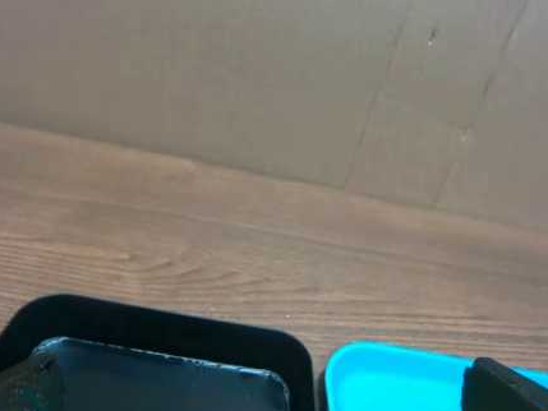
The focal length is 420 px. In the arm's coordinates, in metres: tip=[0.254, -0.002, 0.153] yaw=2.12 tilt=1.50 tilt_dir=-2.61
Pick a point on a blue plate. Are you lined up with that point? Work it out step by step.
Blue plate: at (392, 383)
Where the gripper would land if lowered straight down: below the picture
Error right in the picture ≈ 0.141 m
Error up in the picture ≈ 0.152 m
Picture right, in the arm's axes = (cos(yaw), sin(yaw)) = (cos(2.12), sin(2.12)) = (-0.522, 0.853)
Picture up, in the arm's axes = (-sin(yaw), cos(yaw)) = (-0.853, -0.522)
Move = error right * picture right + error up * picture up = 0.141 * (-0.522, 0.853) + 0.152 * (-0.853, -0.522) = (-0.203, 0.041) m
Goal = tip + move = (0.254, -0.002) + (-0.203, 0.041) = (0.051, 0.039) m
Length of the move = sqrt((-0.203)^2 + 0.041^2) = 0.207 m
Lined up (within 0.02 m)? 0.207 >= 0.02, so no
